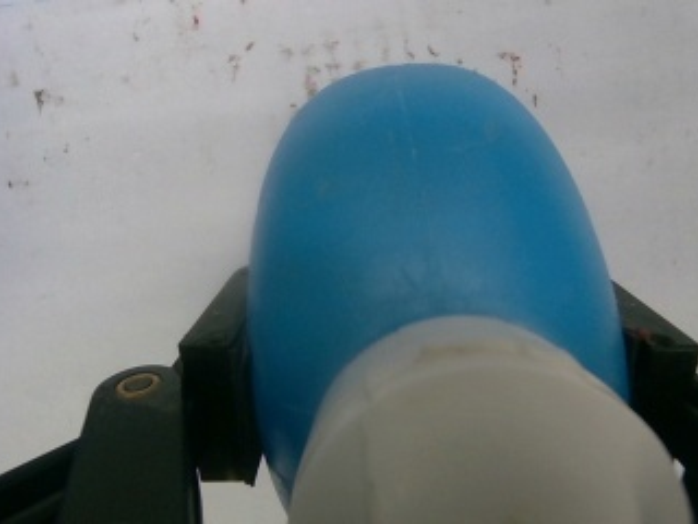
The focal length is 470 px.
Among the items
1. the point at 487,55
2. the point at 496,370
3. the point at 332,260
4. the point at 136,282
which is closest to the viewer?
the point at 496,370

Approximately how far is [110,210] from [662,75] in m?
0.26

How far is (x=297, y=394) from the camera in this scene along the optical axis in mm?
74

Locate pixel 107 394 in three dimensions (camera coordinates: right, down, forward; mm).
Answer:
(-35, 19, 70)

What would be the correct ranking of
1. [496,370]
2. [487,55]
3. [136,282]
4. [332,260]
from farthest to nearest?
1. [136,282]
2. [487,55]
3. [332,260]
4. [496,370]

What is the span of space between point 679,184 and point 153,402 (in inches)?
9.38

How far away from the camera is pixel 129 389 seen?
0.07 metres

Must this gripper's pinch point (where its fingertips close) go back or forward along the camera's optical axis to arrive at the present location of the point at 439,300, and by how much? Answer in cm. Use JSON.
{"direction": "back", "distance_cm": 4.2}

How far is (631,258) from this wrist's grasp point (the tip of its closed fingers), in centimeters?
16.0

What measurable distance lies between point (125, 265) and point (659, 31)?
0.876 ft

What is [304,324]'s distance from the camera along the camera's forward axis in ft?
0.24

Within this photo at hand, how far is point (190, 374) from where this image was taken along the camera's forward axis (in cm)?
7.6

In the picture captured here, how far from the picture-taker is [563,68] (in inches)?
8.17

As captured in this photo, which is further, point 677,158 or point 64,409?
point 64,409

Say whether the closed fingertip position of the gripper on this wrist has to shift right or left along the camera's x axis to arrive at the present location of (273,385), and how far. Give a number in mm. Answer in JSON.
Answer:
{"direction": "left", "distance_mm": 27}

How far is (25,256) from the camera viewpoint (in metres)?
0.23

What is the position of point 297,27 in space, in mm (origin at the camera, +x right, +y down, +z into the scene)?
(-23, -104, 210)

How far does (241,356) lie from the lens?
7.9cm

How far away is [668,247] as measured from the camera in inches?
8.52

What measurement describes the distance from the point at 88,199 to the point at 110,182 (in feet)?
0.04

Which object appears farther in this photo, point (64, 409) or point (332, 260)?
point (64, 409)

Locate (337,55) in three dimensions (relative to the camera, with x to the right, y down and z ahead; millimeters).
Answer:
(-5, -92, 211)

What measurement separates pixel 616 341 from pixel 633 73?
18.1cm

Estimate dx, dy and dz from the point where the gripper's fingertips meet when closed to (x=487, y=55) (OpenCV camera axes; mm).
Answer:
(47, -99, 96)

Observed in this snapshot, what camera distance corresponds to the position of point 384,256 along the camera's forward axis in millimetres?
73

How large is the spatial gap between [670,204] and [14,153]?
1.005 feet
